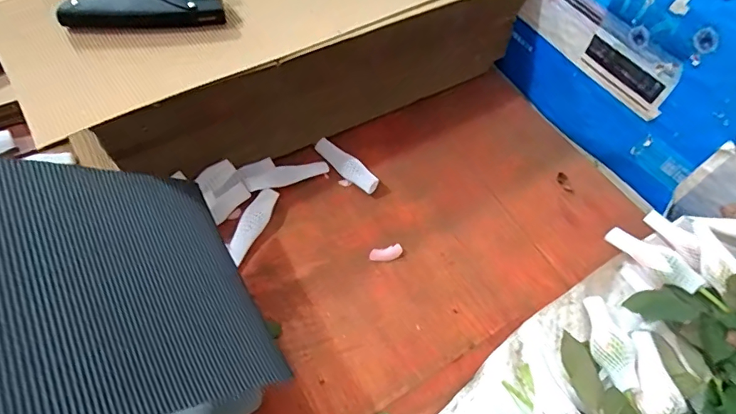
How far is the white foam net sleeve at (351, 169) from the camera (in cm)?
56.6
